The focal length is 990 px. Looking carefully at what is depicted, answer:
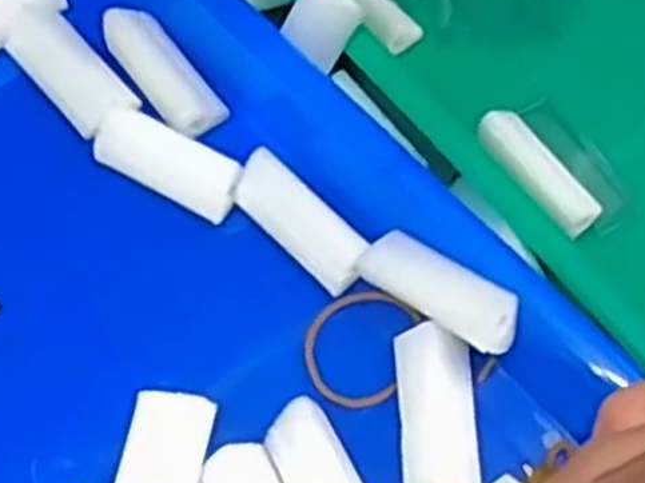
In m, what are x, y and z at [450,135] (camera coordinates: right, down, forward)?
(0.039, -0.032, 0.302)

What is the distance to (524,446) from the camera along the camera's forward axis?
0.266 meters

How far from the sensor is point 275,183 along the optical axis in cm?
29.5

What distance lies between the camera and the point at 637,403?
0.697 feet

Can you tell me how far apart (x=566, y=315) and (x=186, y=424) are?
10.4cm

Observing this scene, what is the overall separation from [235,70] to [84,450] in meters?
0.122

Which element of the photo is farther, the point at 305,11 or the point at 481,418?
the point at 305,11

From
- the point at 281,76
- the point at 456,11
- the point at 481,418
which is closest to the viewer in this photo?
the point at 481,418

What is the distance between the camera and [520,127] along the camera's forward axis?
12.17 inches

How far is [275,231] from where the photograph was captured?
0.296 metres

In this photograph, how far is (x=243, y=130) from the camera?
31.8 centimetres

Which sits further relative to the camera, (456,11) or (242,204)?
(456,11)

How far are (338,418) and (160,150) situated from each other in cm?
9.8

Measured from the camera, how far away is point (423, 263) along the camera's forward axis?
0.879ft

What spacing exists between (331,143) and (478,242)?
55 millimetres

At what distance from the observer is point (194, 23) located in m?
0.321

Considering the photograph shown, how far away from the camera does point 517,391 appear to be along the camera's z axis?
27.2 centimetres

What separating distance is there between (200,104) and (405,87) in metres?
0.063

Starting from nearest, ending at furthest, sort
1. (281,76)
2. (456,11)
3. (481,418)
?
(481,418) < (281,76) < (456,11)

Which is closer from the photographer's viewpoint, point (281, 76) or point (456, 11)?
point (281, 76)

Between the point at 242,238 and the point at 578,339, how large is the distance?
10.6cm

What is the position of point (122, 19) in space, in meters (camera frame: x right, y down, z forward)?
(-0.061, -0.069, 0.322)

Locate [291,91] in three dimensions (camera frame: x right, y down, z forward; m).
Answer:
(-0.009, -0.044, 0.299)
